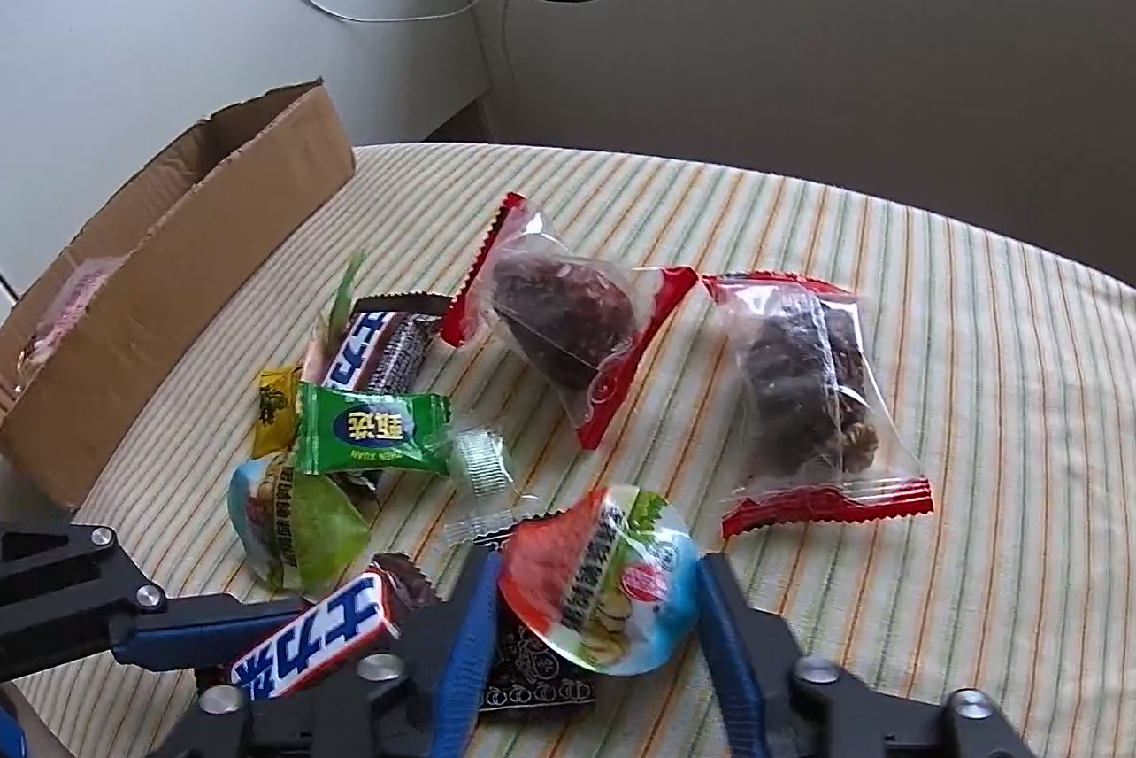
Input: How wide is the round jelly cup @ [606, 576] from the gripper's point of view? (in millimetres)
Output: About 40 millimetres
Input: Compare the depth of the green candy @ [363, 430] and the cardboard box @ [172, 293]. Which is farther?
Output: The cardboard box
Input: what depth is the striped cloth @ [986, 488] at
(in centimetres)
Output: About 12.5 centimetres
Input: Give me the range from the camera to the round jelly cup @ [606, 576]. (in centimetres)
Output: About 10.9 centimetres
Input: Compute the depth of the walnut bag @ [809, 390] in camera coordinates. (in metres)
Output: About 0.123 metres
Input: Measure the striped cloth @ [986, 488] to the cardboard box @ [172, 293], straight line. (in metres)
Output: About 0.323 metres
